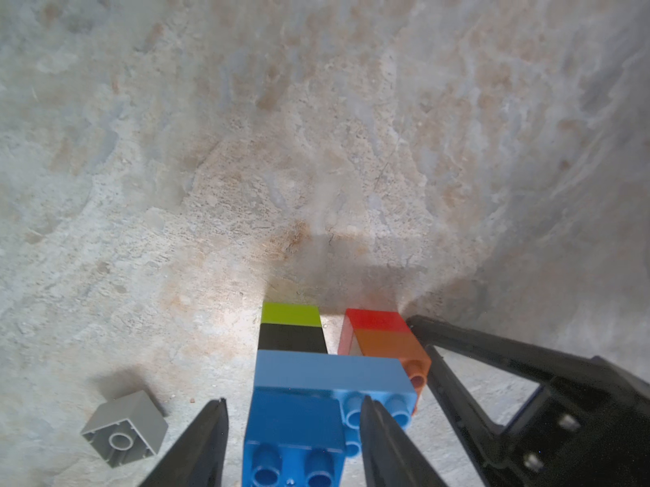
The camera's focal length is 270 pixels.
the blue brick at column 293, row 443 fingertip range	15 millimetres.
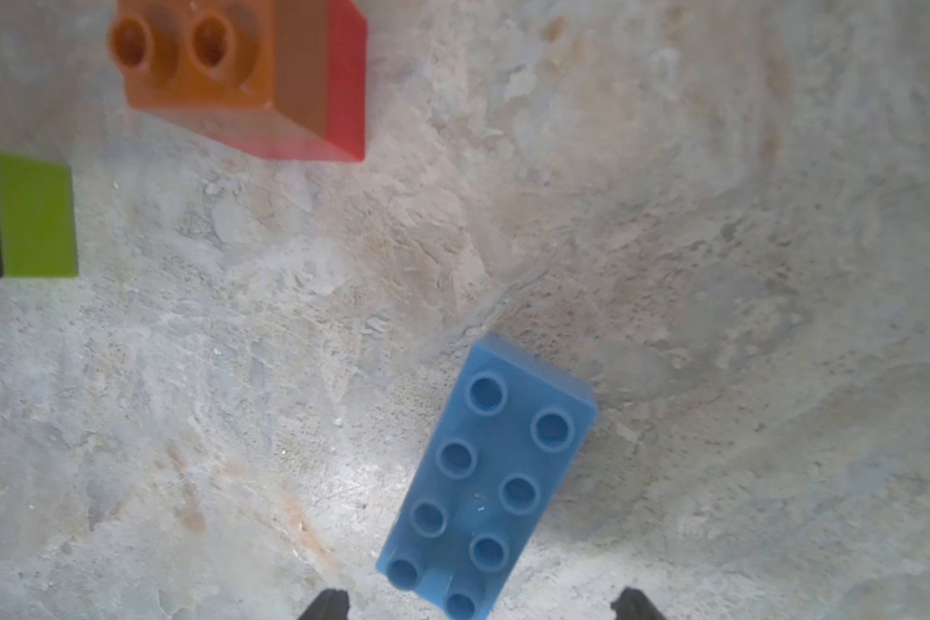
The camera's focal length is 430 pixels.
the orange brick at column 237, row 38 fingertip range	112 millimetres.
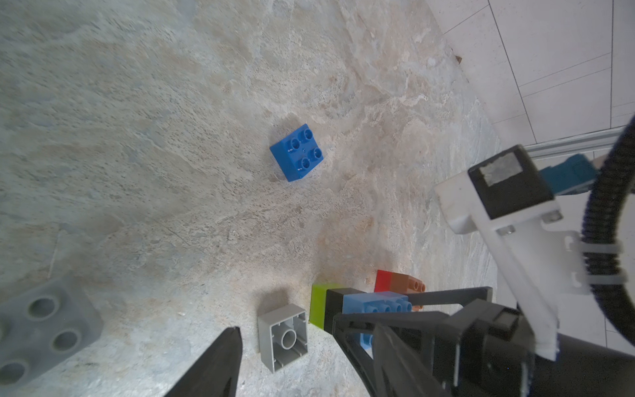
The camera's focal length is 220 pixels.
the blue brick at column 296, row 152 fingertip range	120 millimetres.
